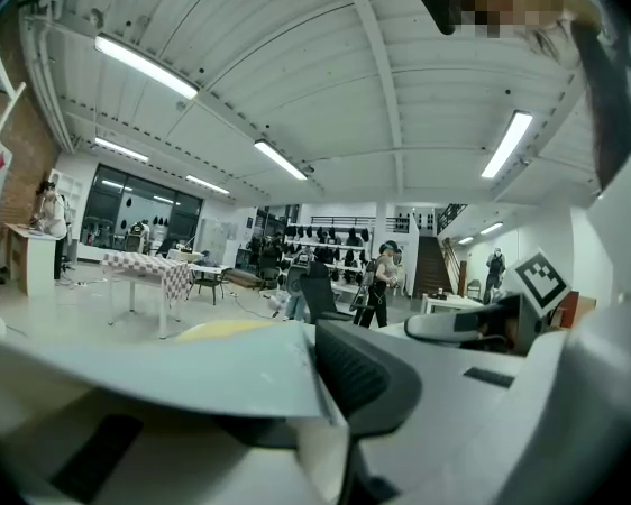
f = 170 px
From the camera, the spot at (x=247, y=158) is more distant than the spot at (x=408, y=106) by 5.3 feet.
Between the spot at (x=331, y=250) and the spot at (x=292, y=129), the greater distance from the camera belongs to the spot at (x=331, y=250).
The camera's distance to the spot at (x=338, y=181) comes out to 12.0 feet.
Of the spot at (x=249, y=136) and the spot at (x=444, y=190), the more remote from the camera is the spot at (x=444, y=190).
Straight-line distance, the spot at (x=338, y=181) to the spot at (x=331, y=250): 5.3 feet.
As the crow flies, the spot at (x=247, y=158) to the spot at (x=249, y=136) is 3.5 feet.
